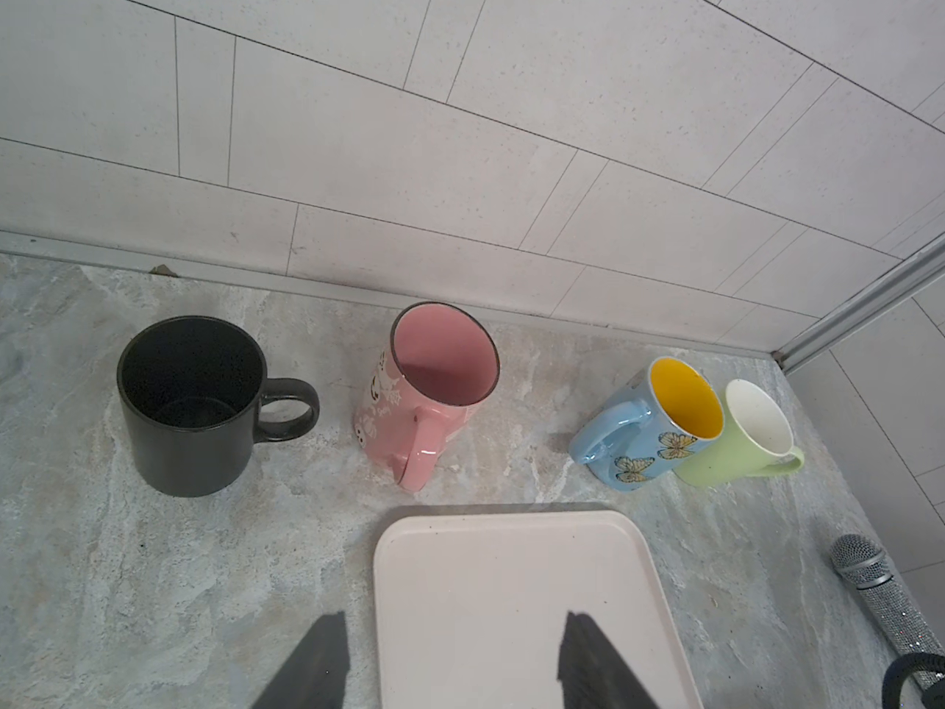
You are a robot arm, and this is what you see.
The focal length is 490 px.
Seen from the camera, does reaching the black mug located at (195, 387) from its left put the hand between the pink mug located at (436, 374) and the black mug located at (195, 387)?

no

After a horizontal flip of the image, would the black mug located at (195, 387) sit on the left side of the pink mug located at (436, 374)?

no

